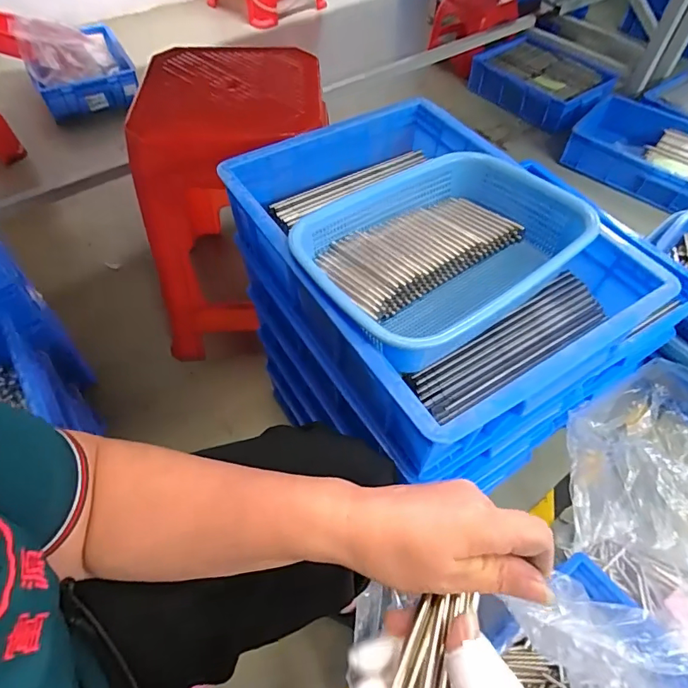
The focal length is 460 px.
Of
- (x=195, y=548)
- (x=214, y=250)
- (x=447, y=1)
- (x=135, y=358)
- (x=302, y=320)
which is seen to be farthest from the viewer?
(x=447, y=1)

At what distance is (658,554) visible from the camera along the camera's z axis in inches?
28.89

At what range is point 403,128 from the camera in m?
0.62

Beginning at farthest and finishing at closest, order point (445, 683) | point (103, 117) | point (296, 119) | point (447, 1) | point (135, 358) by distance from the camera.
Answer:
point (447, 1) → point (103, 117) → point (135, 358) → point (296, 119) → point (445, 683)

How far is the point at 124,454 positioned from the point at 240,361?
2.129 feet

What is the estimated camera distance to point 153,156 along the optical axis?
2.154 ft

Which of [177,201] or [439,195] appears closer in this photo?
[439,195]

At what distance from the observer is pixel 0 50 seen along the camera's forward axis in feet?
4.40

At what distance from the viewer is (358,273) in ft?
1.55

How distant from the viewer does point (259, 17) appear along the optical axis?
5.879 feet

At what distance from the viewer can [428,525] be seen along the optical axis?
0.848 feet

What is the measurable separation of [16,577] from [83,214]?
110.3 centimetres

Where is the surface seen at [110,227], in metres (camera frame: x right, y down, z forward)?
(-0.559, -0.278, 1.095)

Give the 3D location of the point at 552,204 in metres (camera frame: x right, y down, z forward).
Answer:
(0.228, -0.153, 0.502)

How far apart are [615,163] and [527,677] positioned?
4.258 ft

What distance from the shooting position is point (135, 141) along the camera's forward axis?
25.33 inches

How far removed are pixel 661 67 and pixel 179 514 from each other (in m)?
2.00

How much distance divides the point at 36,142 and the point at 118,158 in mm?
393

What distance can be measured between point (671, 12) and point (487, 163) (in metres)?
1.36

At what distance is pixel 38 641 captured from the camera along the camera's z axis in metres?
0.21

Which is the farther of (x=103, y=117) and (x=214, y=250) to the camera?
(x=103, y=117)

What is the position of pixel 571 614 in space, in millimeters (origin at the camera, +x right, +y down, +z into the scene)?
(227, 270, 458)

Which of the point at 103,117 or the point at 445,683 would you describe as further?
the point at 103,117
